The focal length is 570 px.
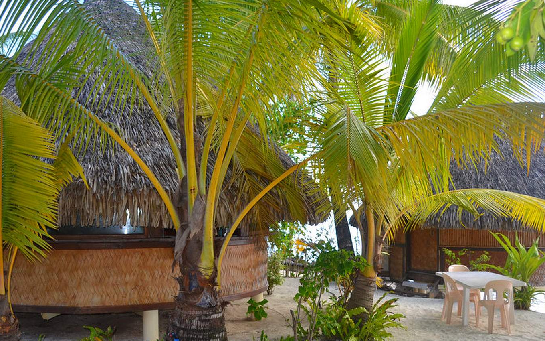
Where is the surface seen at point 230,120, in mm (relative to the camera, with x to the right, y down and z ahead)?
(-305, -358, 4100)

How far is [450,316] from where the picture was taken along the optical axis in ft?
23.8

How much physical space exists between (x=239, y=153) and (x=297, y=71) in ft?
6.16

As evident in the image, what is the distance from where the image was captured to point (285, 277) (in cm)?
1186

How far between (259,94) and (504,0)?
171cm

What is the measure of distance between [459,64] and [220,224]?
289 centimetres

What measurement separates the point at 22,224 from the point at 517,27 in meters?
3.53

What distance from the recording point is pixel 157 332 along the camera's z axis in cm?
594

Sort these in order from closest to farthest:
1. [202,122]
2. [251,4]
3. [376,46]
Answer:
[251,4], [376,46], [202,122]

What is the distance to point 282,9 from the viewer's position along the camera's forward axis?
3.52m

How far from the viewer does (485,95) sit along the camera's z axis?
5.37 m

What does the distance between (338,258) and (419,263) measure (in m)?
5.92

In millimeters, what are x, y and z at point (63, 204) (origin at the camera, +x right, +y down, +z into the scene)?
(-2011, 329, 5402)

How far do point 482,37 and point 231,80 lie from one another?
2.14 metres

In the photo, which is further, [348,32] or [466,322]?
[466,322]

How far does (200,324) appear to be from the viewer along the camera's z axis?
4.15 m

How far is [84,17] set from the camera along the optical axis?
4028mm

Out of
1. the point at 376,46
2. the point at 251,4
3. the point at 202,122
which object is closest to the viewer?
the point at 251,4

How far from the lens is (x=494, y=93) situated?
5410 millimetres

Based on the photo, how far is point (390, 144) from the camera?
4.43 meters

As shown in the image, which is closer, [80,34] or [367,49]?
[80,34]

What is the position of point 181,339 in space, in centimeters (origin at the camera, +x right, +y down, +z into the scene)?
(-67, 125, 415)
